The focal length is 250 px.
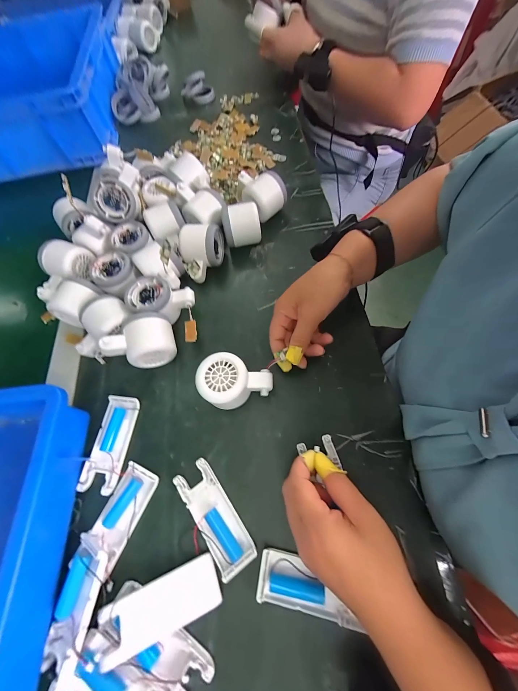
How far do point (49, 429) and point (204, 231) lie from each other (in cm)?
30.5

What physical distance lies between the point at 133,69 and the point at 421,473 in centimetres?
95.5

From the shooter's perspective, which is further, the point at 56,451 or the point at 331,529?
the point at 56,451

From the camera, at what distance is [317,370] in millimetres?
315

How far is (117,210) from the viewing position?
36.9 cm

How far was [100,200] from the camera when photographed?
35.7 cm

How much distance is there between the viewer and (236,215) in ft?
1.177

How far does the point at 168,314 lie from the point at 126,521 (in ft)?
0.801

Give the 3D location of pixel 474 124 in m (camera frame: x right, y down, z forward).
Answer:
(0.856, -0.879, 0.975)

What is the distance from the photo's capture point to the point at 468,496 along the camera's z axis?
20.1 cm

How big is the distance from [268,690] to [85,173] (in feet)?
2.691

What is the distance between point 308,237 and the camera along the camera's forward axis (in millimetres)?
405

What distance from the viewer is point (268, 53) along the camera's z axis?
530 millimetres

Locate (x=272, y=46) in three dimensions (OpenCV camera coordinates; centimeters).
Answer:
(2.9, -62.0, 50.9)

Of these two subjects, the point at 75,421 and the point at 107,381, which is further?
the point at 107,381

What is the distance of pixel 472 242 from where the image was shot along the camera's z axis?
0.231 m

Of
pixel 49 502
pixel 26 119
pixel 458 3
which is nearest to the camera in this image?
pixel 49 502

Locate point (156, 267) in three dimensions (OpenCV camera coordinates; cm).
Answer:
(-14.3, -10.8, 34.2)

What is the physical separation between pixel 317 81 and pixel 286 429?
65.6 centimetres

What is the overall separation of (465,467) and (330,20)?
77.0 cm

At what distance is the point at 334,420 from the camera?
11.44 inches

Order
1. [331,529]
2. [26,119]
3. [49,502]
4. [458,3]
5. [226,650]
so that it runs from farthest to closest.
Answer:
[26,119] > [458,3] > [49,502] > [226,650] > [331,529]

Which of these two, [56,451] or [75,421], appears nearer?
[56,451]
